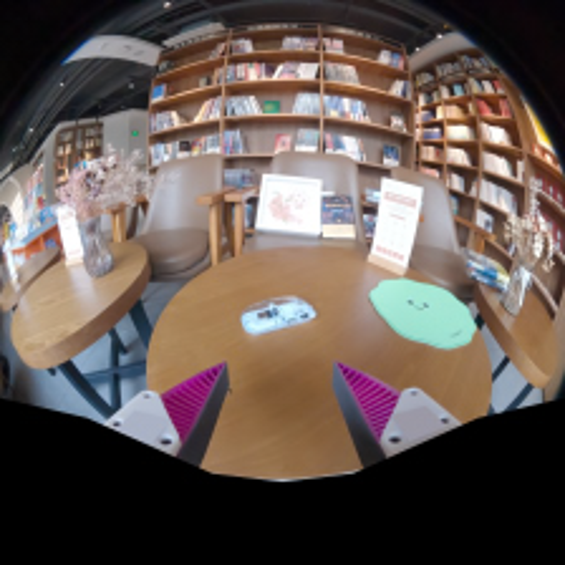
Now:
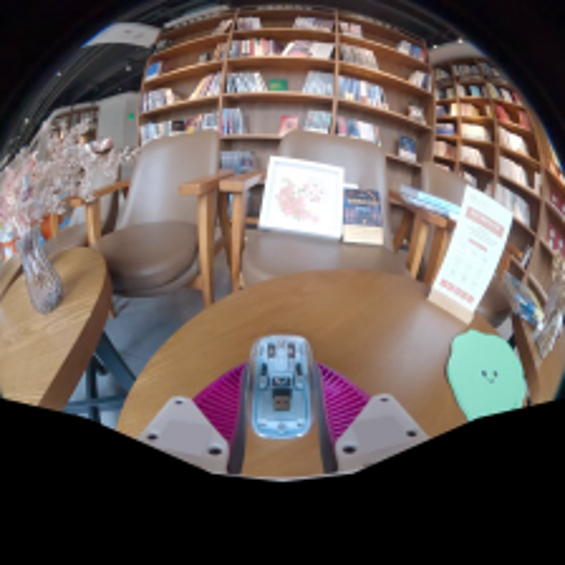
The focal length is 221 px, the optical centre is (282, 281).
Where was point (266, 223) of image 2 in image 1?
[261, 226]
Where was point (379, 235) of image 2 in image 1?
[352, 231]
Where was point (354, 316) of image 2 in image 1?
[306, 266]
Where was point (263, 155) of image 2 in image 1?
[261, 171]
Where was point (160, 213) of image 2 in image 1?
[176, 221]
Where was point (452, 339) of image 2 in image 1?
[380, 281]
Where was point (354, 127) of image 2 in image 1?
[340, 142]
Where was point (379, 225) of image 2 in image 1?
[351, 223]
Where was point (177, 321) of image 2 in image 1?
hidden
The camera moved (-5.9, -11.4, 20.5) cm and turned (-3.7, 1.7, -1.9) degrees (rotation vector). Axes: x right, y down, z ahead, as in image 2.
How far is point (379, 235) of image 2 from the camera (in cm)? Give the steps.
In image 1: (352, 231)
Lens distortion: too large to triangulate
Depth by eye: about 75.0 cm
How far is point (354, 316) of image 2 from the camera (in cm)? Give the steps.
In image 1: (306, 266)
Lens distortion: small
Without the rotation = (306, 266) rotated by (3.7, -1.7, 1.9) degrees = (300, 252)
Shift in y = 252 - 316 = -64 px
Pixels from centre = 252 - 281 = -29 px
Depth = (focal length * move down - pixels from centre * move ahead) / shift = (221 * (-11.4) - (-29) * 20.5) / (-64) = (-2519.4 - (-594.5)) / (-64) = -1924.9 / (-64) = 30.1 cm
